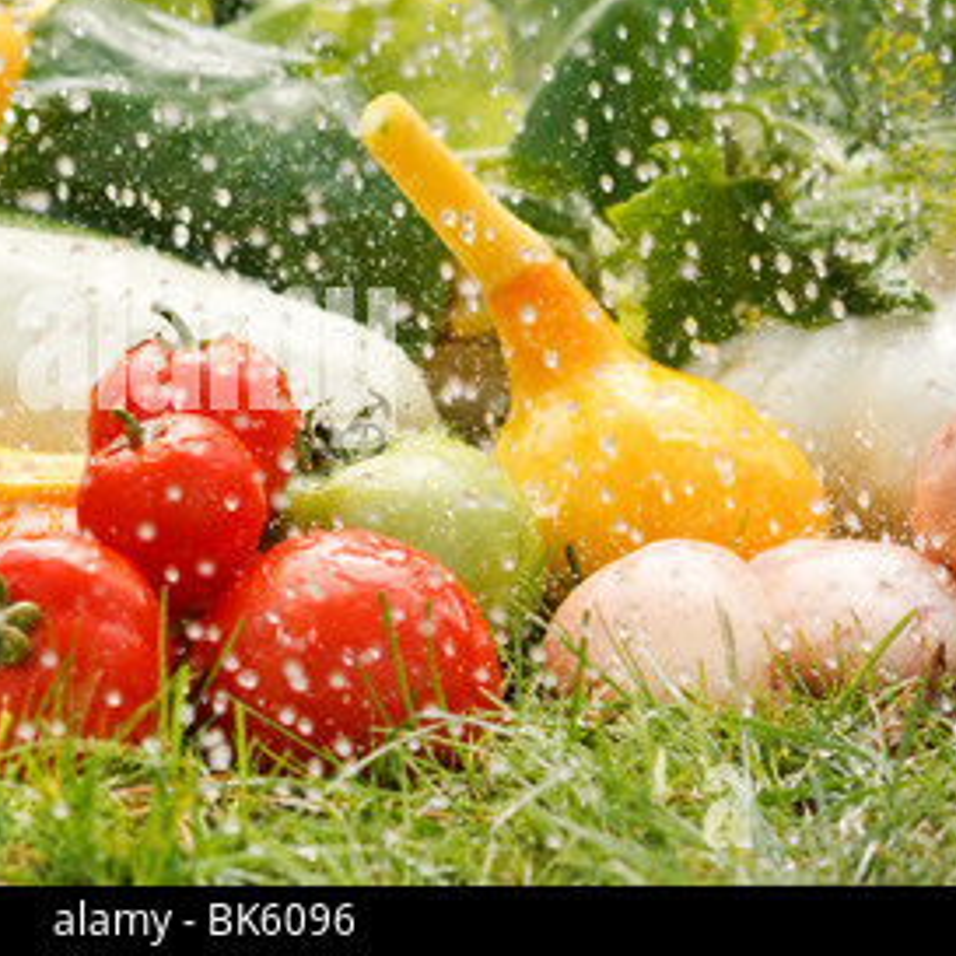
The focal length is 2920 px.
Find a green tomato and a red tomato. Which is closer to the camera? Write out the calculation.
Green tomato: at (439, 516), depth ≈ 70.4 cm
Red tomato: at (341, 646), depth ≈ 62.8 cm
Comparison: 62.8 < 70.4
Closer: red tomato
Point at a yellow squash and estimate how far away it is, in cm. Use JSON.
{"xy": [597, 390], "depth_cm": 79.6}
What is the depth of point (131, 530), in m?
0.631
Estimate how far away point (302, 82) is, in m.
0.966
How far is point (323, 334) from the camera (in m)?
0.887
